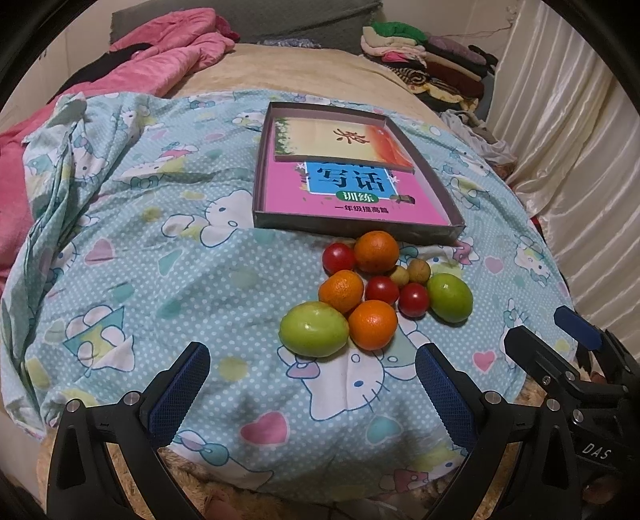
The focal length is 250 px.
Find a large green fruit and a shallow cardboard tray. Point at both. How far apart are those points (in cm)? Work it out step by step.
Large green fruit: pixel (314, 329), depth ≈ 16.5 cm
Shallow cardboard tray: pixel (352, 230), depth ≈ 22.0 cm
Gap across the image ≈ 8.4 cm
Depth gap = 22.0 − 16.5 = 5.5 cm
Straight-line distance = √(gap across the image² + depth gap²) = √(8.4² + 5.5²) = 10.0 cm
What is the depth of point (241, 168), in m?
0.26
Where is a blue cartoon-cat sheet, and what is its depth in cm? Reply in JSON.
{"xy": [168, 256], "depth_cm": 19.4}
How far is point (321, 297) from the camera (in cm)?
19.2
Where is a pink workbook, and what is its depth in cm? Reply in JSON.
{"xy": [360, 200], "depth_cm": 27.0}
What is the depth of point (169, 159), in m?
0.25
